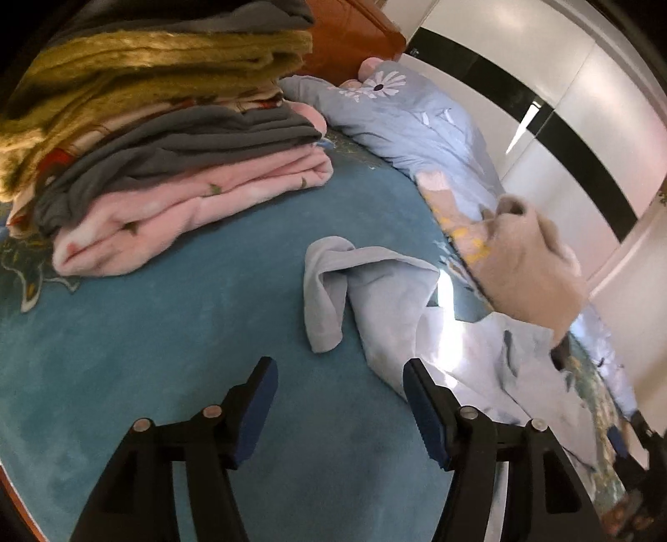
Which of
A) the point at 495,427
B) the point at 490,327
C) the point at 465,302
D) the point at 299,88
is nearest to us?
the point at 495,427

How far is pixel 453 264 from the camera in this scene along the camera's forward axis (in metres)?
0.362

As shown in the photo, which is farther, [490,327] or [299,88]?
[299,88]

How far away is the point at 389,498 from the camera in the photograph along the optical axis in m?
0.114

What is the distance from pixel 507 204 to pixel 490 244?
0.384 ft

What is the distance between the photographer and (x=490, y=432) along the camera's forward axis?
0.060 meters

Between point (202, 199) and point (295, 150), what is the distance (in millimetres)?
119

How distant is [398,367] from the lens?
164 mm

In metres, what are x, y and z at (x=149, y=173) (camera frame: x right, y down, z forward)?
(-0.128, -0.079, 0.123)

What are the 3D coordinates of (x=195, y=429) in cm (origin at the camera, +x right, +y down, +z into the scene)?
(-4.5, 4.3, 6.2)

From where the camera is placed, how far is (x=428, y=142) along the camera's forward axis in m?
0.696

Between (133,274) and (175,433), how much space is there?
123 millimetres

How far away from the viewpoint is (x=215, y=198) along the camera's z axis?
175 millimetres

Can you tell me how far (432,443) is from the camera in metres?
0.071

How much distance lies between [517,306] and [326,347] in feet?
0.998

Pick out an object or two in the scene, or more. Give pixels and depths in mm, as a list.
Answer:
- pale blue long-sleeved shirt (387,300): 192 mm
- beige fluffy garment (530,274): 308 mm
- light blue daisy-print pillow (412,124): 699 mm
- teal plush bedspread (138,358): 104 mm

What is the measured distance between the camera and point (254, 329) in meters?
0.153

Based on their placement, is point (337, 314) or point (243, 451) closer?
point (243, 451)
